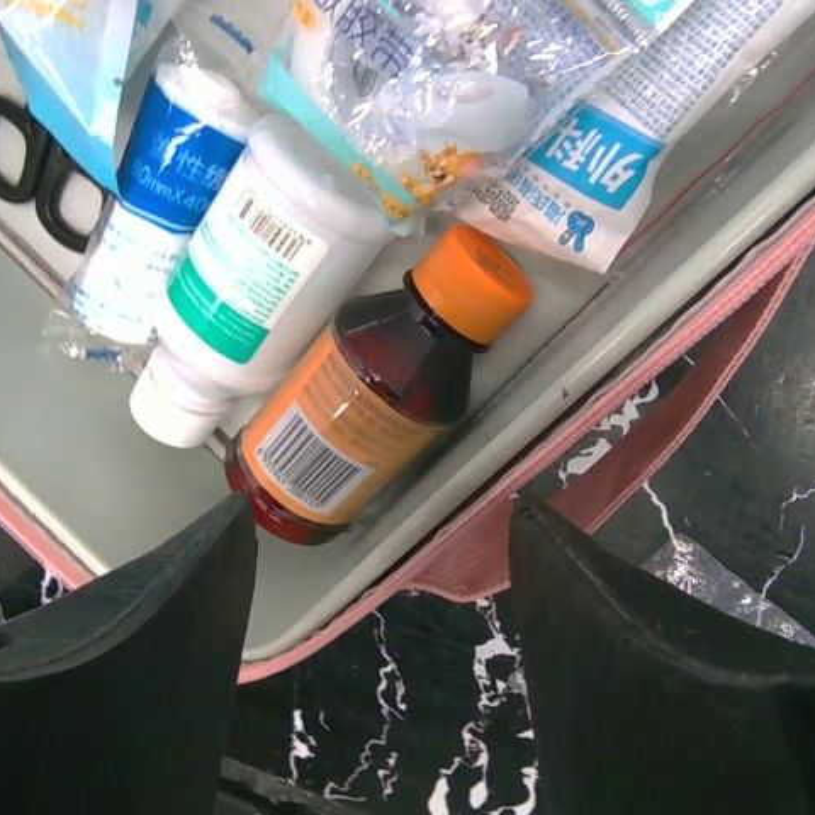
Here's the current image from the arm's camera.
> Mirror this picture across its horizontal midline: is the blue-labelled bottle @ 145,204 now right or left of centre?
left
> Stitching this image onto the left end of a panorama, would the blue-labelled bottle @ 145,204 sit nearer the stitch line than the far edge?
no
